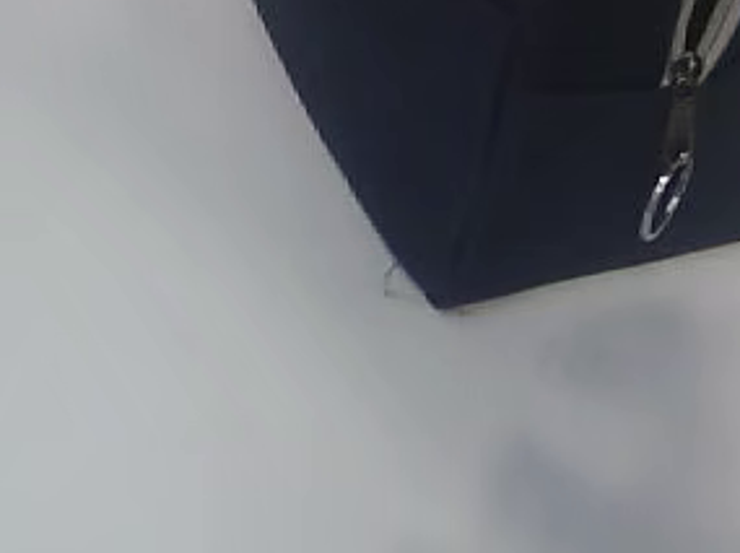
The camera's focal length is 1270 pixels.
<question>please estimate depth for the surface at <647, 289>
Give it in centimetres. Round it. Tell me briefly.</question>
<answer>The z-distance from the camera to the surface at <647, 289> is 46 centimetres.</answer>
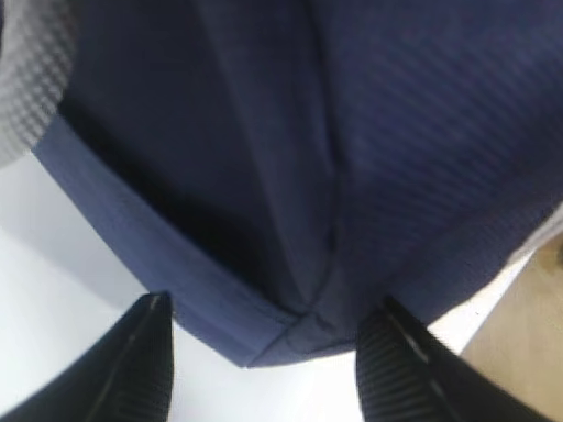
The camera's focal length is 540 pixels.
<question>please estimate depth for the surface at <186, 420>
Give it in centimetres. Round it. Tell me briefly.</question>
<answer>The z-distance from the camera to the surface at <186, 420> is 25 centimetres.</answer>
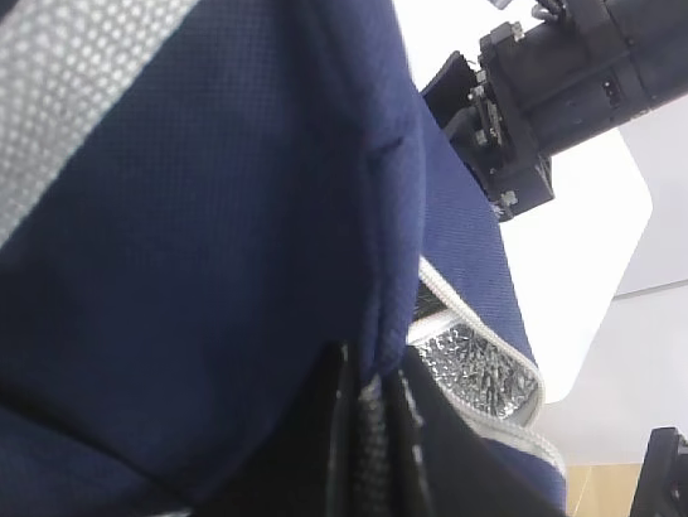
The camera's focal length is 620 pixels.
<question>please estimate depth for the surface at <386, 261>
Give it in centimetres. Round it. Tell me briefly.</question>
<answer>The z-distance from the camera to the surface at <386, 261> is 10 centimetres.</answer>
